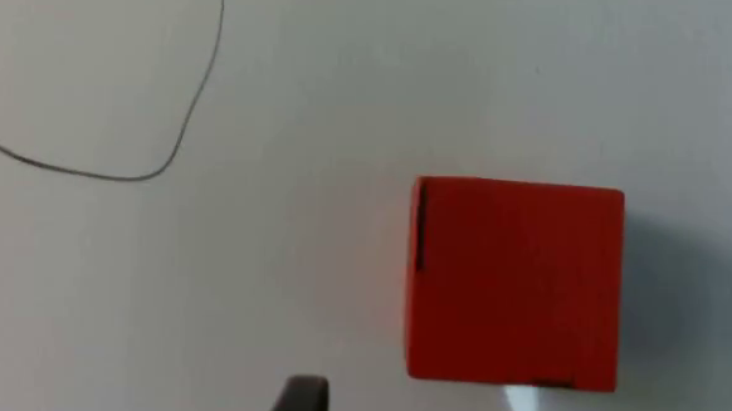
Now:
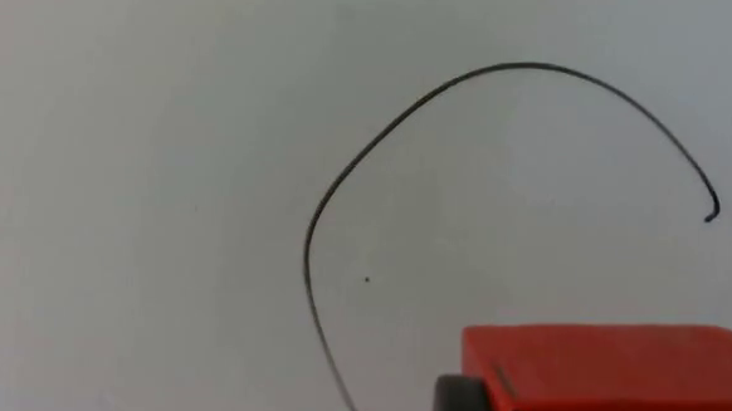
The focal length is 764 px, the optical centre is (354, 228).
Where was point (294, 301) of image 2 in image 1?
out of view
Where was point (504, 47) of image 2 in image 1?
out of view
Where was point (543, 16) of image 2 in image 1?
out of view
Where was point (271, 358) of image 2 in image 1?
out of view
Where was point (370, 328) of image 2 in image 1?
out of view
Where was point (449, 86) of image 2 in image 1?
out of view
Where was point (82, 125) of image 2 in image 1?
out of view
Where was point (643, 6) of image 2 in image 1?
out of view
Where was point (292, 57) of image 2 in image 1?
out of view
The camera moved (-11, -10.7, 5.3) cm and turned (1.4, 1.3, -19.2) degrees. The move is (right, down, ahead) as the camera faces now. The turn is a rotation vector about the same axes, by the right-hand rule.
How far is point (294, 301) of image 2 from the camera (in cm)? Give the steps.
Match in image 1: out of view, so can't triangulate
Depth ≈ 20.0 cm
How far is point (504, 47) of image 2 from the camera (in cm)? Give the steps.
Match in image 1: out of view, so can't triangulate
Depth ≈ 20.5 cm
